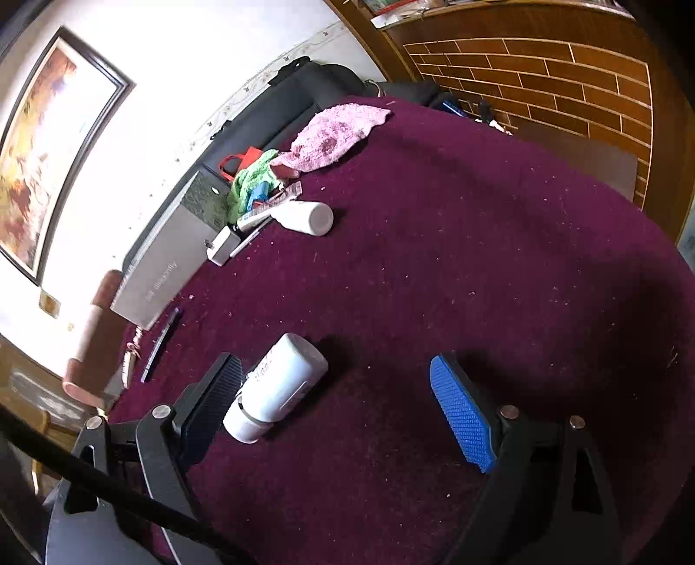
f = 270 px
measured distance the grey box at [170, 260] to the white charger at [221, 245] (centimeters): 12.5
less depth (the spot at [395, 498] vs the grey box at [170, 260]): spot at [395, 498]
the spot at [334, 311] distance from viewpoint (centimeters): 18.7
